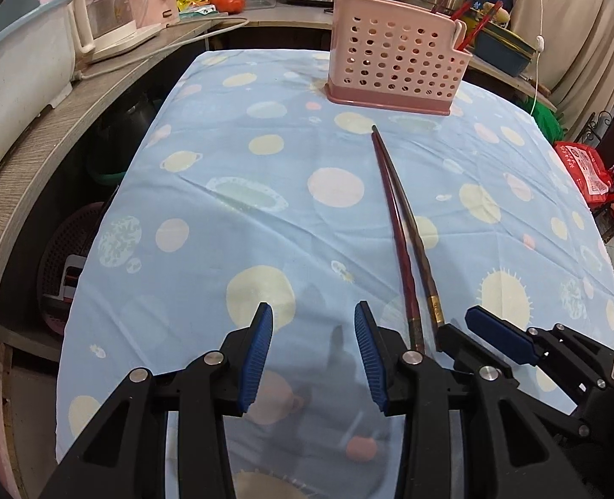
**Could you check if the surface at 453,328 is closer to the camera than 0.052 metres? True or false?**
false

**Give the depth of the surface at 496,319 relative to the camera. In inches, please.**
5.1 inches

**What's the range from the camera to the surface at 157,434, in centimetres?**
5.4 centimetres

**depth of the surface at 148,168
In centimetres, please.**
22.7 centimetres

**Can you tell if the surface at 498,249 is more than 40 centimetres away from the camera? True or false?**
false

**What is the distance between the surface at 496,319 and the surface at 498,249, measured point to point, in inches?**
4.0 inches

